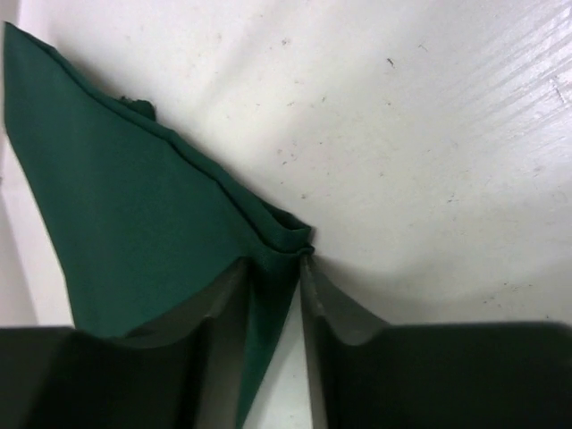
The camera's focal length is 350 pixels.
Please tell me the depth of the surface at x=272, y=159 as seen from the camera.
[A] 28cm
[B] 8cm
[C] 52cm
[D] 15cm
[D] 15cm
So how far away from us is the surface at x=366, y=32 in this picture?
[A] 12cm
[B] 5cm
[A] 12cm
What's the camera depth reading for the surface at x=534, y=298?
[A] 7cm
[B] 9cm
[B] 9cm
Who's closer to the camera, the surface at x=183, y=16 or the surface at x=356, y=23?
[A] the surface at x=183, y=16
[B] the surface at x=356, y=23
[B] the surface at x=356, y=23
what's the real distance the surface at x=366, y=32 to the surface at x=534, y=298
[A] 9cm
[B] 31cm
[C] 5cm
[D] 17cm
[A] 9cm
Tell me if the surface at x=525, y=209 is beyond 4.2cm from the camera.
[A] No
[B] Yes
[B] Yes
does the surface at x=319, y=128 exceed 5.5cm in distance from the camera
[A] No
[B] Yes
[B] Yes
